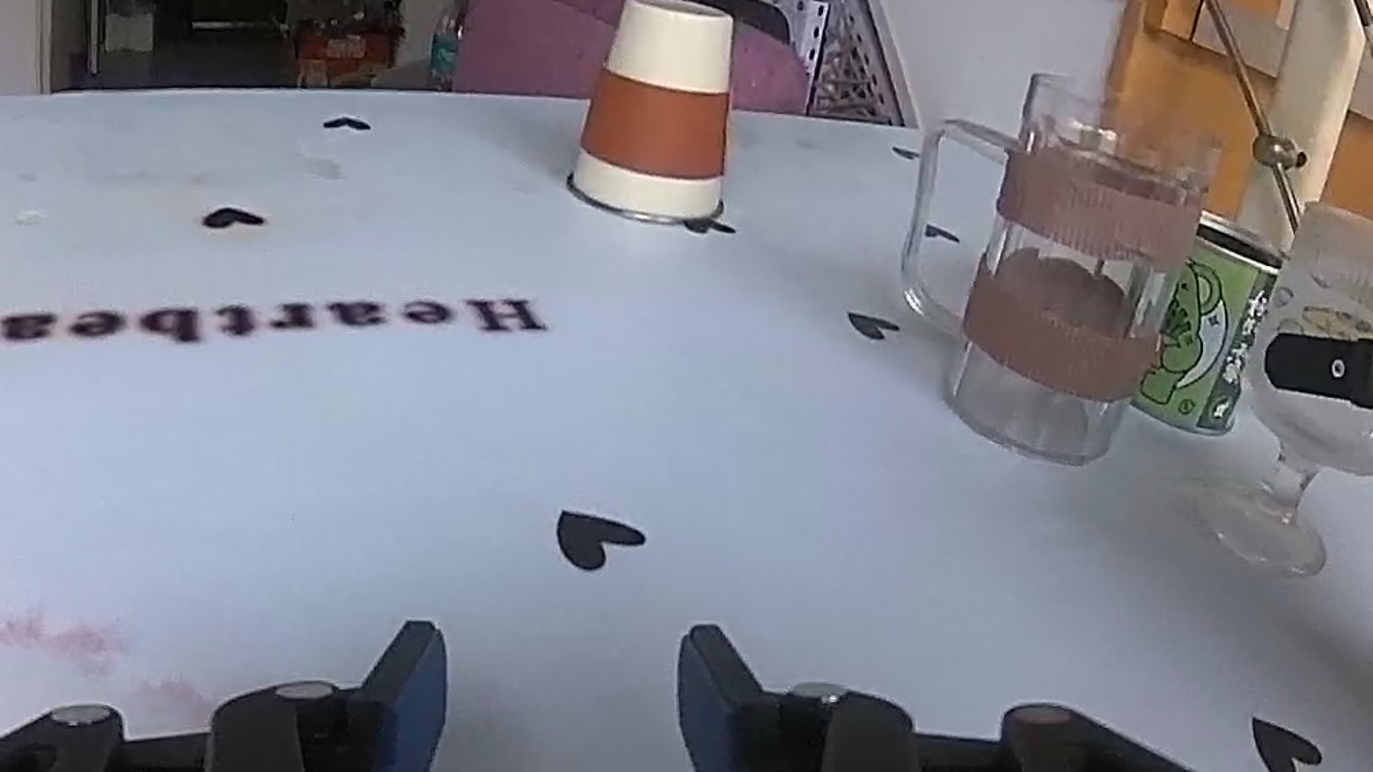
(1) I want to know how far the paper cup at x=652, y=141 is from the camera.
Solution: 48.5 cm
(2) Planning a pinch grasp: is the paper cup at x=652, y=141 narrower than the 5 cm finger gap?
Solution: No
